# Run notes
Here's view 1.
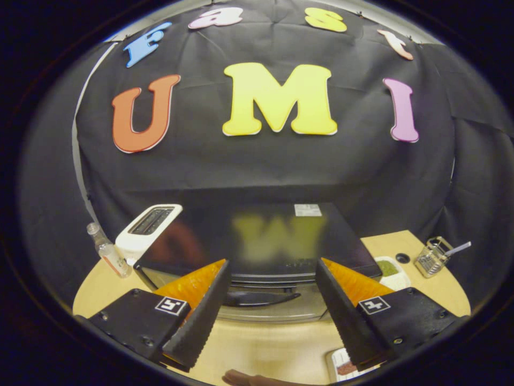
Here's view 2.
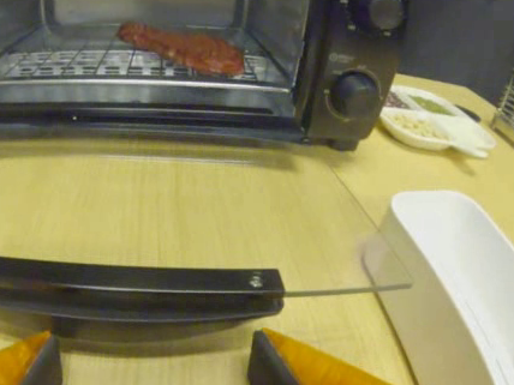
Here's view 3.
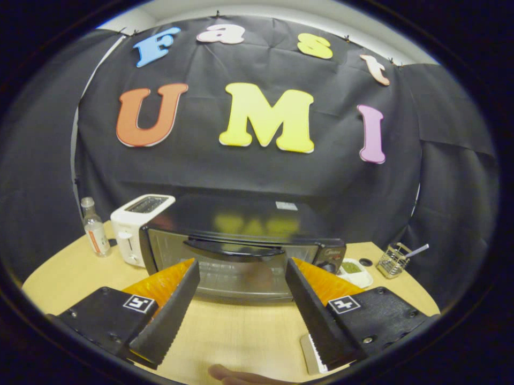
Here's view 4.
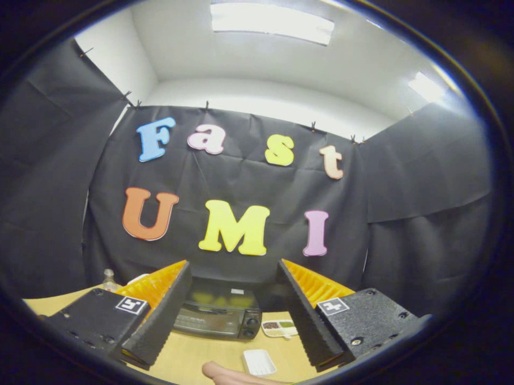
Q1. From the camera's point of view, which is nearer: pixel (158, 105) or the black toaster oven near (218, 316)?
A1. the black toaster oven near (218, 316)

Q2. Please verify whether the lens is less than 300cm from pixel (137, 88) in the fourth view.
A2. yes

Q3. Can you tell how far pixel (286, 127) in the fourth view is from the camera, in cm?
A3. 118.4cm

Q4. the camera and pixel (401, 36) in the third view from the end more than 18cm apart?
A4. yes

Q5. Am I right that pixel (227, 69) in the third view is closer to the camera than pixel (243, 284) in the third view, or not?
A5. no

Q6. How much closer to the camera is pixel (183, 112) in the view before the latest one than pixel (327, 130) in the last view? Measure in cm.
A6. 83.4cm

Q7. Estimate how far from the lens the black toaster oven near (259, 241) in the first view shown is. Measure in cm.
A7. 23.0cm

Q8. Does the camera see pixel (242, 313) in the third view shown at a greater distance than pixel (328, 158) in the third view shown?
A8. no

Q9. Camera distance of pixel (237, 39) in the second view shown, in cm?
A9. 39.9cm

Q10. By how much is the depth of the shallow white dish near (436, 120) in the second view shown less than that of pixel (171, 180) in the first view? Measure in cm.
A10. 12.6cm

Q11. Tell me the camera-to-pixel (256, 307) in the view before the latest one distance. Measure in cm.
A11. 27.5cm

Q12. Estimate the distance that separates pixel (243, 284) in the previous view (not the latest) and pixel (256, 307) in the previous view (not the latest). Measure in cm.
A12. 9.2cm

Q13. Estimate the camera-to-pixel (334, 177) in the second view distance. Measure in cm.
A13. 28.6cm

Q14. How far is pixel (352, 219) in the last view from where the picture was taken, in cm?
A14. 99.2cm

